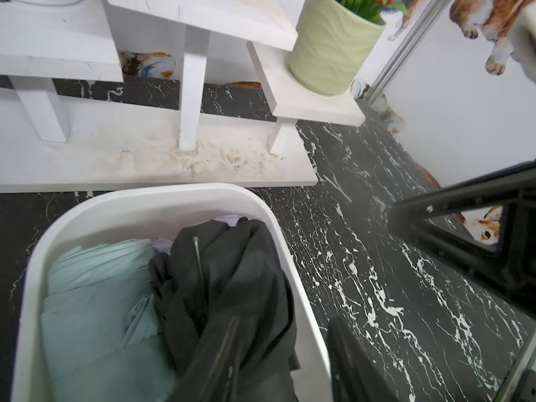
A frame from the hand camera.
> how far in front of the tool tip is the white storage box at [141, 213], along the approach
10.0 centimetres.
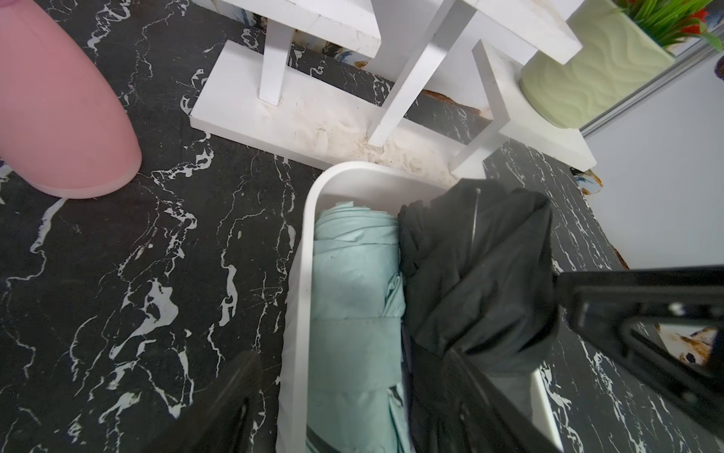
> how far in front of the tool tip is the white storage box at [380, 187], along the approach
12.5 centimetres.
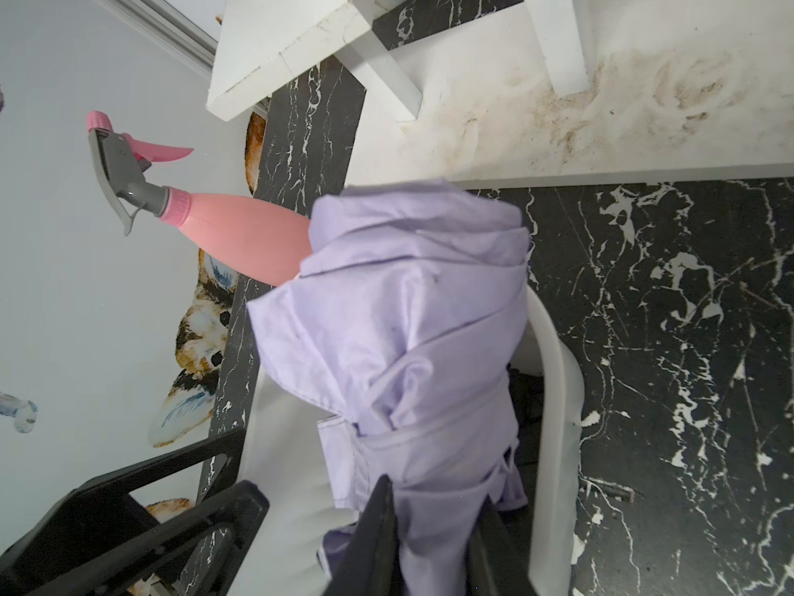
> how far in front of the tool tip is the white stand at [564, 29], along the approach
18.9 centimetres.
